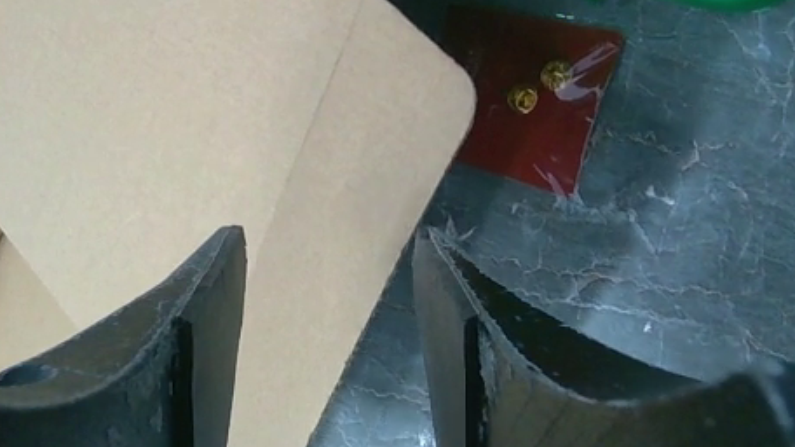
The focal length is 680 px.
Q1. Would a person facing the camera need to reach to their left to get the paper box at (x=149, y=53)?
A1. No

Q2. In the camera's view, shifting the gripper which way, right or left, would narrow the sideways gap to the small red card at (x=539, y=145)?
A2. Right

Q3. From the viewpoint of someone looking back toward the camera, is the small red card at (x=539, y=145) on their left or right?
A3. Left

